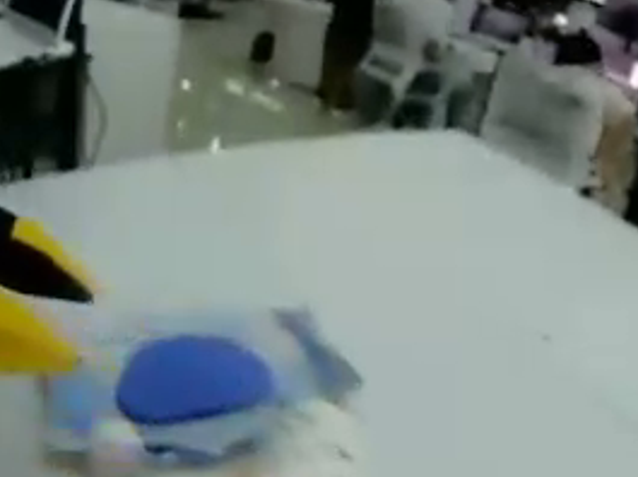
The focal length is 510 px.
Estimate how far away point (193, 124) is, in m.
3.09
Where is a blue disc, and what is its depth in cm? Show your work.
Pixel: (186, 377)
Edge pixels: (121, 379), (273, 379)
Apparent size = 273 - 121 = 152 px
Real size ~ 10.9 cm
Depth = focal length * real size / apparent size = 510 * 10.9 / 152 = 36.6 cm
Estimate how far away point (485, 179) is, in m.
0.90
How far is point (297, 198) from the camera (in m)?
0.64
